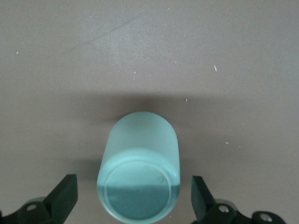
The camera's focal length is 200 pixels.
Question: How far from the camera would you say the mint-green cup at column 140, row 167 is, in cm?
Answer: Roughly 12.2 cm.

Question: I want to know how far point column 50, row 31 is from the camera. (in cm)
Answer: Roughly 18.6 cm from the viewpoint.

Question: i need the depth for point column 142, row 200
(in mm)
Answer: The depth is 127 mm.

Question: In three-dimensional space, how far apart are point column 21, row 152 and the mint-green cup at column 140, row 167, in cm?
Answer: approx 15.9 cm

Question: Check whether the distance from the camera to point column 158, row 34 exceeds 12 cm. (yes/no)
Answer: yes

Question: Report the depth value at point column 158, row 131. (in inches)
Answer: About 6.5 in.

